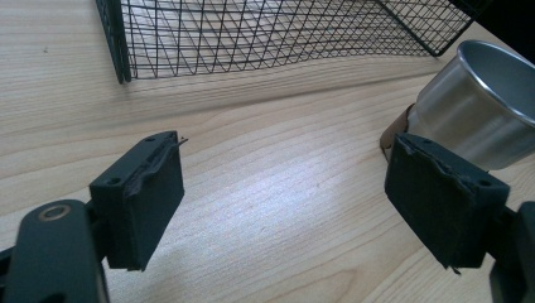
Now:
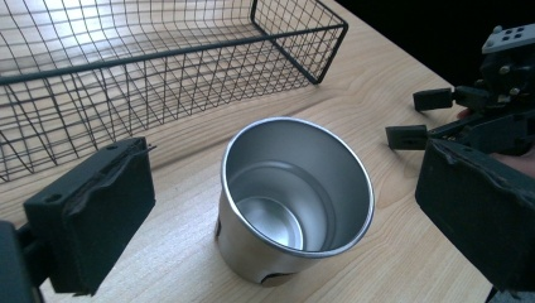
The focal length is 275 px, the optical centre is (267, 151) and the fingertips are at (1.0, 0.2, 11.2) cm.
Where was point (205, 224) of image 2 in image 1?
[370, 139]
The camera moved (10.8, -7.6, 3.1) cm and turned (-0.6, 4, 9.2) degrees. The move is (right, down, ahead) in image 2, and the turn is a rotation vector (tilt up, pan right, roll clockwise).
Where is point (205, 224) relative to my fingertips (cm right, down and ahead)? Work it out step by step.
Same point in image 1: (370, 139)
Lens distortion: small
Corrected for the turn = (370, 139) rotated by (0.6, -4, -9.2) degrees = (345, 122)
Parallax in x = 345 − 205 = 140 px
Pixels from centre = 345 − 267 = 78 px
Depth = (focal length × move right − pixels from centre × move ahead) / parallax = (275 × 10.8 − 78 × 3.1) / 140 = (2970 − 241.8) / 140 = 2728.2 / 140 = 19.5 cm
Right of the camera = (x − centre x) × depth / focal length = (205 − 267) × 19.5 / 275 = -4.4 cm
Down from the camera = (y − centre y) × depth / focal length = (224 − 151) × 19.5 / 275 = 5.2 cm
Offset = (right, down, depth) − fingertips = (-4.4, 5.2, 19.5) − (1.0, 0.2, 11.2) = (-5.4, 5.0, 8.3) cm
Between the fingers? no
